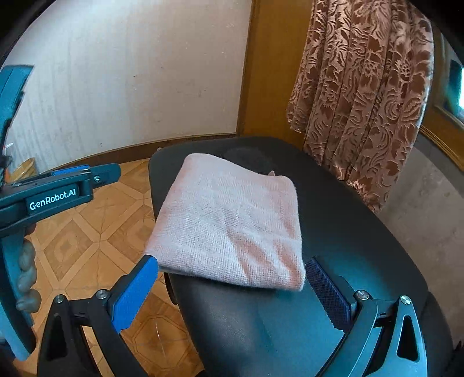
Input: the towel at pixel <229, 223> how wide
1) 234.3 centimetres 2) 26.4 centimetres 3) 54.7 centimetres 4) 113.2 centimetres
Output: 2) 26.4 centimetres
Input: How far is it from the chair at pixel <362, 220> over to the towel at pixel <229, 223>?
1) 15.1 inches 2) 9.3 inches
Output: 1) 15.1 inches
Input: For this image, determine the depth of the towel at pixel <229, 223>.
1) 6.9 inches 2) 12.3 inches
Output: 2) 12.3 inches
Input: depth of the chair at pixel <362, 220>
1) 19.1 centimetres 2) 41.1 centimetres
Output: 2) 41.1 centimetres
